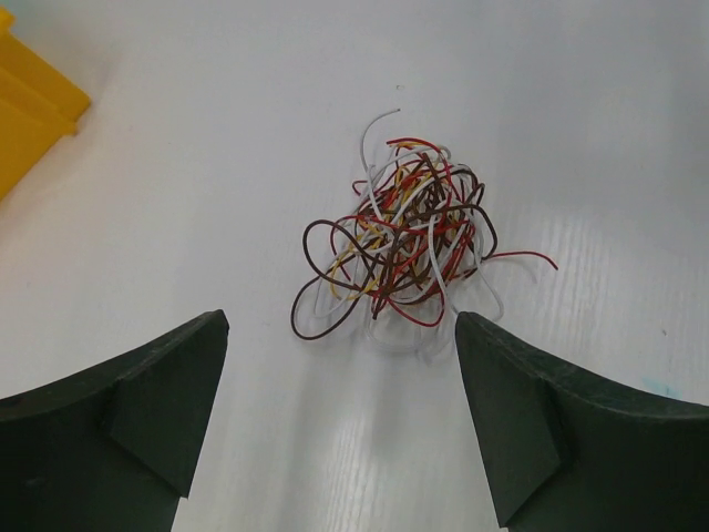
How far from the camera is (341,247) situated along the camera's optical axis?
0.828 ft

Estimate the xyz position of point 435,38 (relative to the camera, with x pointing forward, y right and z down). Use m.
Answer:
(0.274, 0.050, -0.149)

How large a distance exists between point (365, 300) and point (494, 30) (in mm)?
188

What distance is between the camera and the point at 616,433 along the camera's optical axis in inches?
2.34

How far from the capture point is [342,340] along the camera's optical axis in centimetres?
24.0

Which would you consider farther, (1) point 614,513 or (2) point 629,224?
(2) point 629,224

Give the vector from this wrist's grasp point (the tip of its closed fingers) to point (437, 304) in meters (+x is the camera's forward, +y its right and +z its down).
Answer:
(0.087, 0.049, 0.001)

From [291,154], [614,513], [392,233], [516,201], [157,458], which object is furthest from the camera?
[291,154]

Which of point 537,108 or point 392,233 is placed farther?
point 537,108

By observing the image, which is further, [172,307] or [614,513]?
[172,307]

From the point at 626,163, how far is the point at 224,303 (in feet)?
0.792

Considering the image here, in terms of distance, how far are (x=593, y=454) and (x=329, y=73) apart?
271 mm

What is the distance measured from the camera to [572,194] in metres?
0.239

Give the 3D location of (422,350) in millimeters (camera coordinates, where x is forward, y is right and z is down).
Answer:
(232, 35, 42)

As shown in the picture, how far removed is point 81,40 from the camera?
319mm

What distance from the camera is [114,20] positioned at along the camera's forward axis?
318 millimetres

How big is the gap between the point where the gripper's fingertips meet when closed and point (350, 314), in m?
0.093

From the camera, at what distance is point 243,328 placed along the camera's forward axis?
9.85 inches

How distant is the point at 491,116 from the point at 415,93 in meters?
0.048

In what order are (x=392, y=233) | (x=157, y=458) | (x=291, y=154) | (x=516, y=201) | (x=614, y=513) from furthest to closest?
(x=291, y=154) > (x=516, y=201) > (x=392, y=233) > (x=157, y=458) > (x=614, y=513)

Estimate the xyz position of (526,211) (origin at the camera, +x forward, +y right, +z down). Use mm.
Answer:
(241, 94, -34)

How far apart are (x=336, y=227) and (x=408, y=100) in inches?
3.66

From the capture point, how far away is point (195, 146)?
283 mm

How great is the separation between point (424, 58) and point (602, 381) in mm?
243

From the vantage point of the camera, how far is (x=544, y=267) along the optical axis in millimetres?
232

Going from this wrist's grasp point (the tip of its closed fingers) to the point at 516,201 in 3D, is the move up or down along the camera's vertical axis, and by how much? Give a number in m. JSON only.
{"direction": "up", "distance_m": 0.056}

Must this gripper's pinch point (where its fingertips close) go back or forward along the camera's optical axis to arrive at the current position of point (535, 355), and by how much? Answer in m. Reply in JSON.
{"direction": "back", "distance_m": 0.048}
